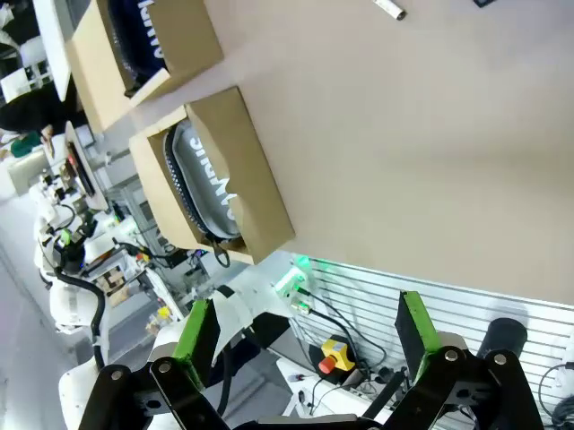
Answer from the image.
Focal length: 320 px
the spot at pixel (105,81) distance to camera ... 15.7 inches
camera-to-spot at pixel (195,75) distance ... 15.5 inches
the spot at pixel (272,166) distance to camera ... 16.5 inches
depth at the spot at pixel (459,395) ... 3.3 inches
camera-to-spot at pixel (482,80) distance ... 8.8 inches
